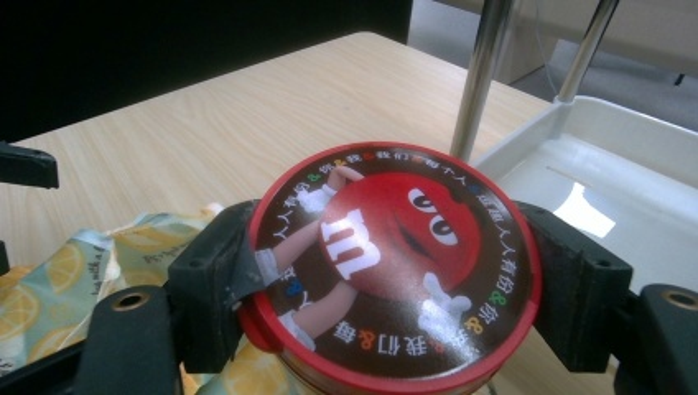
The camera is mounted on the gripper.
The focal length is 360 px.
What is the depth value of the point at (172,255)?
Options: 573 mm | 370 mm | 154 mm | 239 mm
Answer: 239 mm
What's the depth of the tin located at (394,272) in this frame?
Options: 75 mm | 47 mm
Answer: 75 mm
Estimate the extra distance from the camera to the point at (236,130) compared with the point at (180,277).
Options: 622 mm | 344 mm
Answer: 344 mm
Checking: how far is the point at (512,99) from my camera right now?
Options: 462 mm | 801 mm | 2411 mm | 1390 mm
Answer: 462 mm
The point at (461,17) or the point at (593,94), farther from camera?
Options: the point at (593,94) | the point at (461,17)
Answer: the point at (461,17)
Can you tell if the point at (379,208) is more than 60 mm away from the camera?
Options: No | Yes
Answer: Yes
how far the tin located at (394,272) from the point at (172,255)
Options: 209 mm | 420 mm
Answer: 209 mm
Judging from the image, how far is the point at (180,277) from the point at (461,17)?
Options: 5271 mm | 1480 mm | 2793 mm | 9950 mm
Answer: 2793 mm
